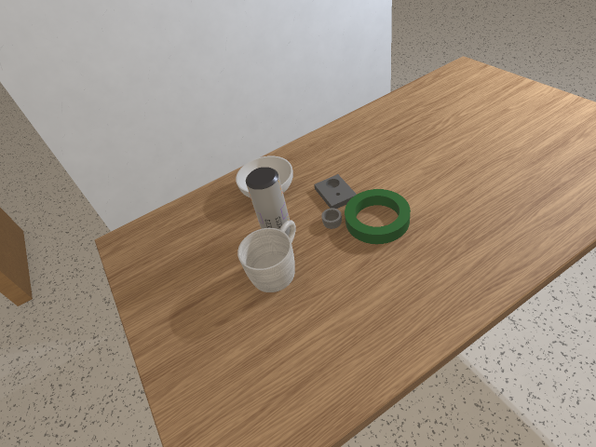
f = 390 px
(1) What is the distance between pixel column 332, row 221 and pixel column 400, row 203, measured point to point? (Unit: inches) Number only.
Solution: 4.8
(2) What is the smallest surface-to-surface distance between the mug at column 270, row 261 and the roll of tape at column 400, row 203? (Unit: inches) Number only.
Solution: 3.5
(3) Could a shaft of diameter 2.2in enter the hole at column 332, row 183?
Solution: no
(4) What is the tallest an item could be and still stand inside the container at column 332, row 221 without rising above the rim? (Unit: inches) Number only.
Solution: 0.6
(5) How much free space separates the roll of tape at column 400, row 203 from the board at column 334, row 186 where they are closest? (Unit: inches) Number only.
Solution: 0.4
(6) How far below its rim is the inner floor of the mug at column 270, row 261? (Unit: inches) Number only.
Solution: 2.4
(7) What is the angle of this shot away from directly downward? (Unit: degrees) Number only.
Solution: 45
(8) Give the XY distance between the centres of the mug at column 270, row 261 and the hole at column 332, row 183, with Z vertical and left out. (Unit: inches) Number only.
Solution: 8.9
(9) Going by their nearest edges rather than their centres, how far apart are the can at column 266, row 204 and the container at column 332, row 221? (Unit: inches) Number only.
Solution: 2.2
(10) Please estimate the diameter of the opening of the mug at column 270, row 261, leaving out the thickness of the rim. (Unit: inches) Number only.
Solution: 3.1
